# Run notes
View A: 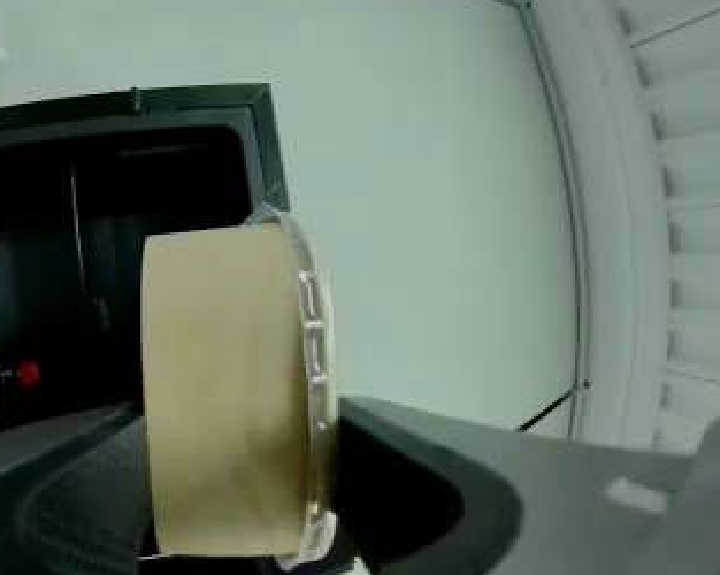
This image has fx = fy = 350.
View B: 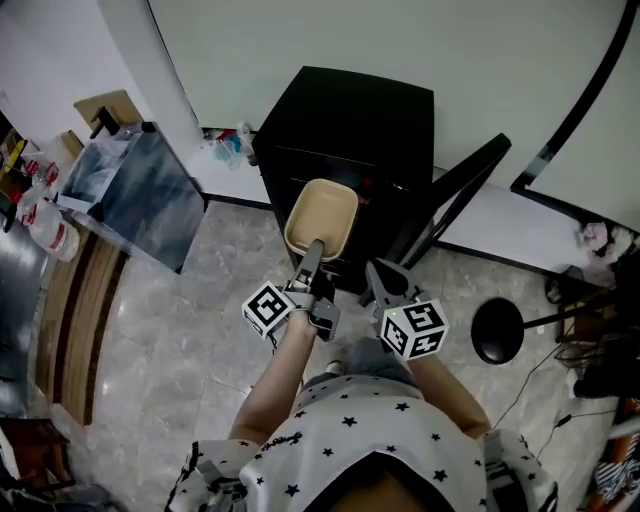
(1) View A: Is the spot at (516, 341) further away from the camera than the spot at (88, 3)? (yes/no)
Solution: yes
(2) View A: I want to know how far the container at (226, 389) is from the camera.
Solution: roughly 8.1cm
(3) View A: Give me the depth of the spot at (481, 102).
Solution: roughly 119.8cm
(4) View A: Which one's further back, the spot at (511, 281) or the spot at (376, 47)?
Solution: the spot at (511, 281)
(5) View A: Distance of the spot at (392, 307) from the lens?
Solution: roughly 104.0cm
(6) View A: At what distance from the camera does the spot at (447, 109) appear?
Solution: roughly 110.9cm
